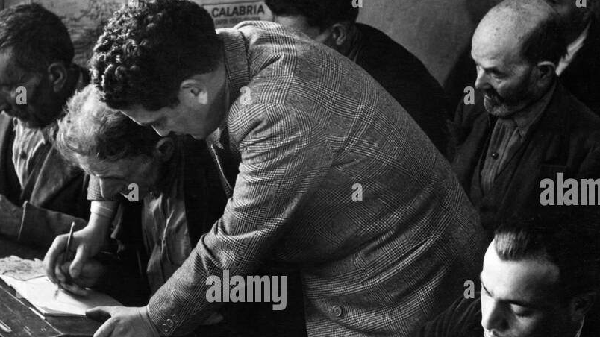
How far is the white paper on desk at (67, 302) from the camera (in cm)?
301.0
